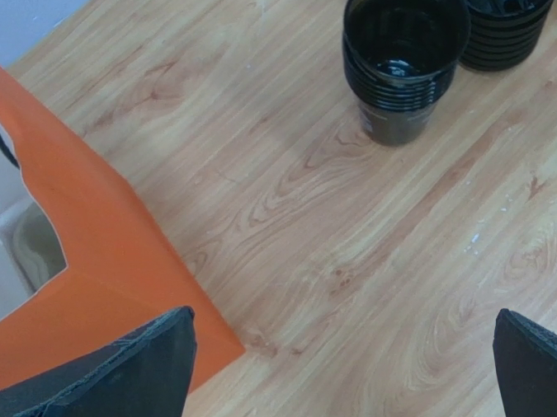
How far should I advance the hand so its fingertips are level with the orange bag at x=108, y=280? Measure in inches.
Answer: 2.3 inches
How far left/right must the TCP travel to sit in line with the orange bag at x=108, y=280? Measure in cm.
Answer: Left: 10.3 centimetres
